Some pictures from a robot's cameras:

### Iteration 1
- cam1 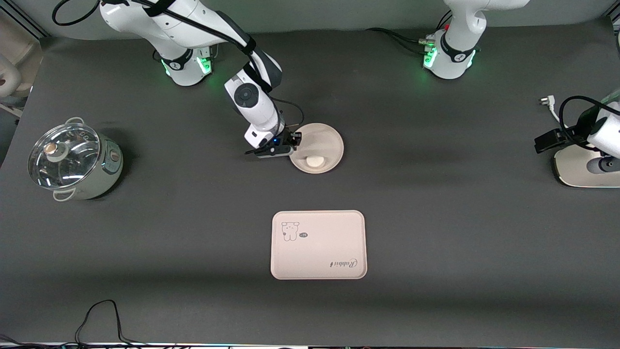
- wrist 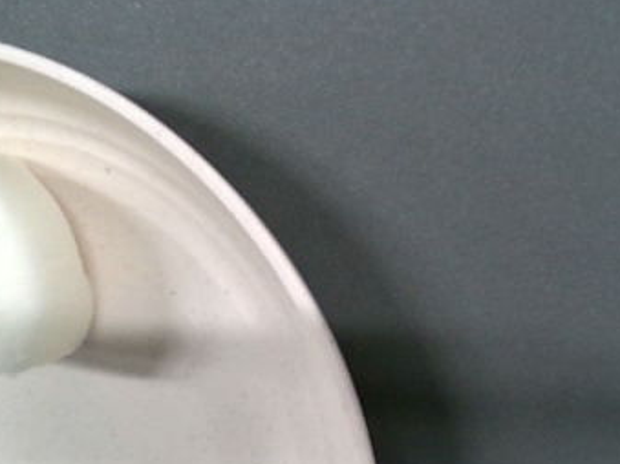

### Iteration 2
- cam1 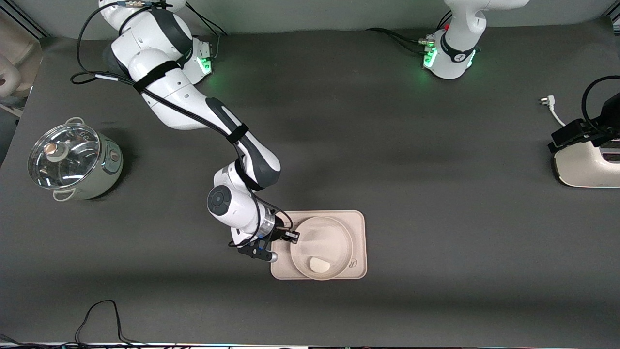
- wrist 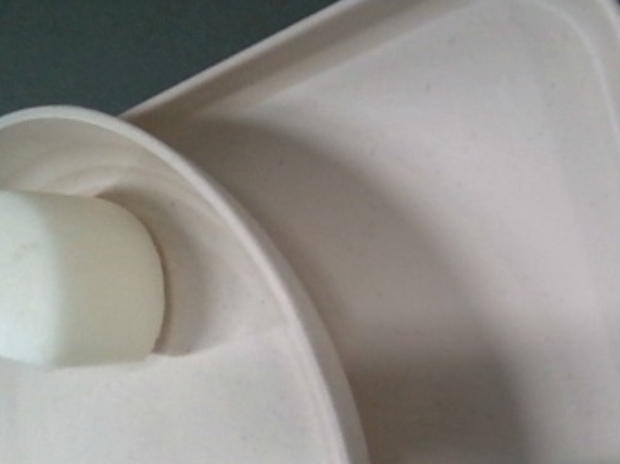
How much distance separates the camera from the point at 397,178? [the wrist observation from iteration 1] approx. 15.2 centimeters
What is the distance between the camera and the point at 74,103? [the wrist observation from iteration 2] approx. 24.5 centimeters
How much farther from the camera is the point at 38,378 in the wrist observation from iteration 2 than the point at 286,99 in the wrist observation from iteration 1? 4.4 centimeters
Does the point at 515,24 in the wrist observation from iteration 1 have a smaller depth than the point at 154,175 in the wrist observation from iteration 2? yes
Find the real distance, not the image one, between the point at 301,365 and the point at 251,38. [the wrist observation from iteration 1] approx. 7.2 centimeters
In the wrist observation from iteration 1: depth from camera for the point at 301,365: approx. 15.4 centimeters
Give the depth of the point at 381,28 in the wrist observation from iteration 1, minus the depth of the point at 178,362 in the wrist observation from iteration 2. -2.8 centimeters
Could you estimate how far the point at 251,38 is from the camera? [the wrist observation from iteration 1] approx. 16.1 centimeters
